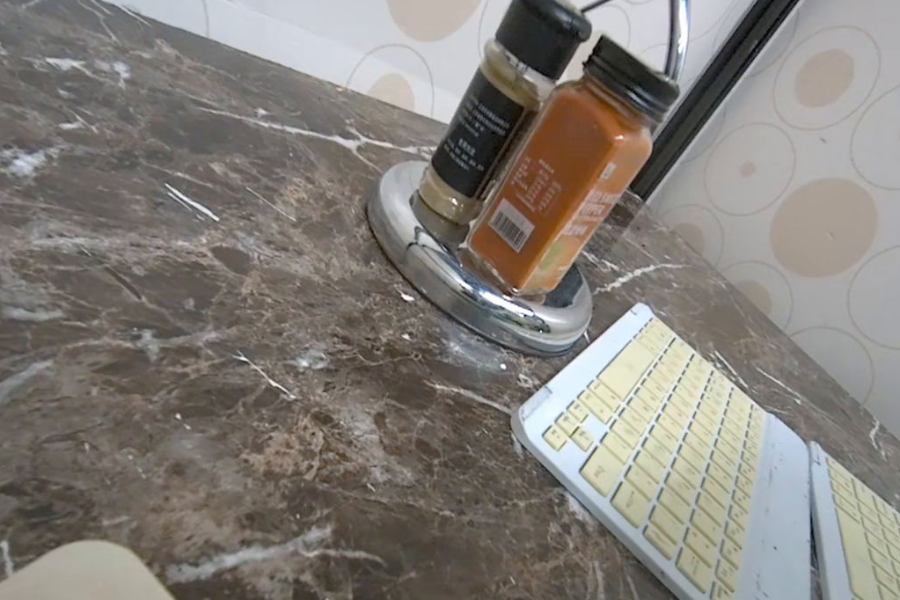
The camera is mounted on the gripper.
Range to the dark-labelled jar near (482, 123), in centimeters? The camera is separated from the dark-labelled jar near (482, 123) by 29.1 centimeters.
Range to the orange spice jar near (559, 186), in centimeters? The camera is separated from the orange spice jar near (559, 186) by 26.6 centimeters.
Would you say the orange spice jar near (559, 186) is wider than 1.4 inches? yes
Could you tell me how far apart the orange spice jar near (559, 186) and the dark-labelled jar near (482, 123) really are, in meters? The estimated distance from the dark-labelled jar near (482, 123) to the orange spice jar near (559, 186) is 0.055 meters.
